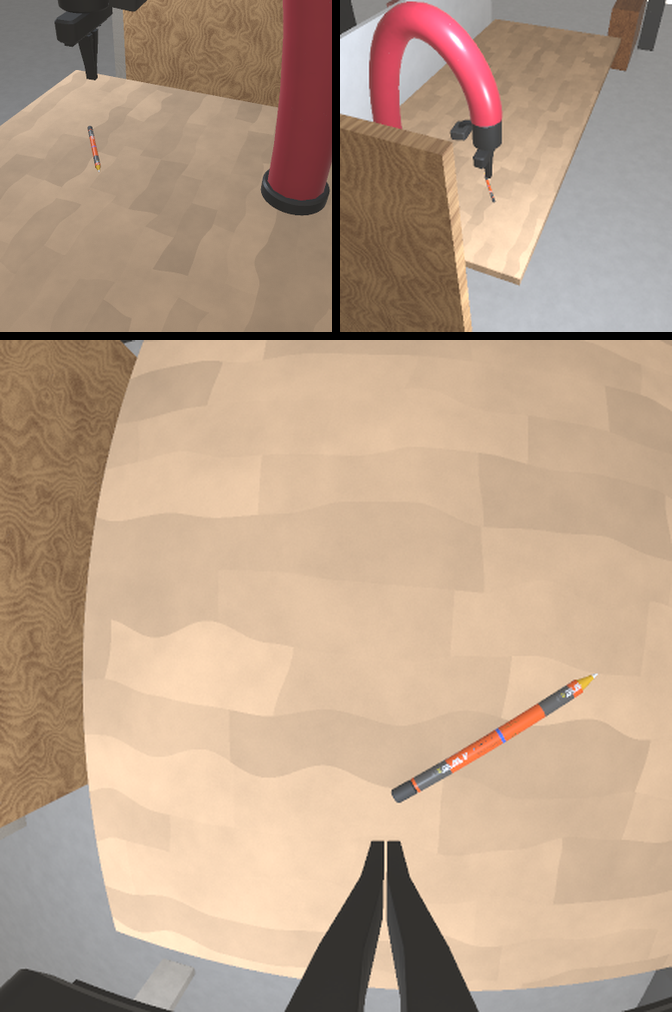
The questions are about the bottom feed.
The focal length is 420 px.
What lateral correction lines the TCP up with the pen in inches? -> Measured left/right from the fingertips, the pen sits 2.1 inches to the right.
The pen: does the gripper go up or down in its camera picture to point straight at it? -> To face the pen head-on, the arm should shift in its camera frame up.
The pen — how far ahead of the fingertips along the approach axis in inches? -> In the pointing direction, the distance still to close between the jaws and the pen is 3.4 inches.
